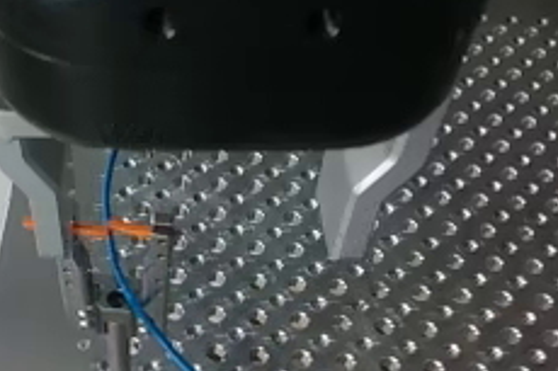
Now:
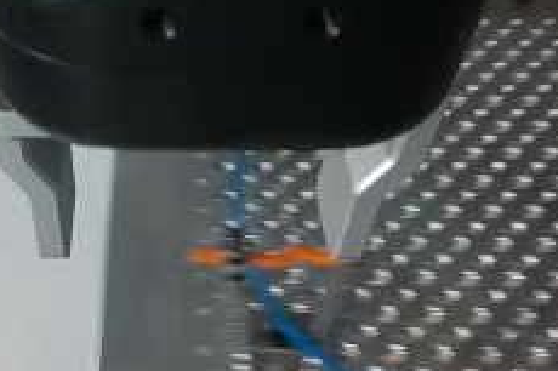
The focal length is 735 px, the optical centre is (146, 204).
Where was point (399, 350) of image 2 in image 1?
[266, 315]
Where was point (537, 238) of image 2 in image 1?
[405, 220]
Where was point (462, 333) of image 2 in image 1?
[325, 303]
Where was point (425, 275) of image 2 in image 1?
[300, 248]
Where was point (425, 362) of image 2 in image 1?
[288, 327]
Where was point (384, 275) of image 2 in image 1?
[263, 246]
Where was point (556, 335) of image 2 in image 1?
[408, 309]
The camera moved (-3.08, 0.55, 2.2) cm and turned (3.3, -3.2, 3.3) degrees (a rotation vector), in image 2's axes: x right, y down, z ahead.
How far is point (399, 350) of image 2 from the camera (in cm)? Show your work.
In image 1: (266, 315)
Lens distortion: small
With the camera's turn undone = (266, 315) rotated by (-3.3, 3.2, -3.3) degrees = (318, 352)
Parallax in x = 318 − 399 = -81 px
Pixels from centre = 318 − 146 = 172 px
Depth = (focal length × move right − pixels from centre × move ahead) / parallax = (735 × (-3.08) − 172 × 2.2) / (-81) = (-2263.8 − 378.4) / (-81) = -2642.2 / (-81) = 32.6 cm
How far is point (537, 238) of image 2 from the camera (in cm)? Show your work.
In image 1: (405, 220)
Lens distortion: small
With the camera's turn undone = (405, 220) rotated by (-3.3, 3.2, -3.3) degrees = (455, 247)
Parallax in x = 455 − 537 = -82 px
Pixels from centre = 455 − 146 = 309 px
Depth = (focal length × move right − pixels from centre × move ahead) / parallax = (735 × (-3.08) − 309 × 2.2) / (-82) = (-2263.8 − 679.8) / (-82) = -2943.6 / (-82) = 35.9 cm
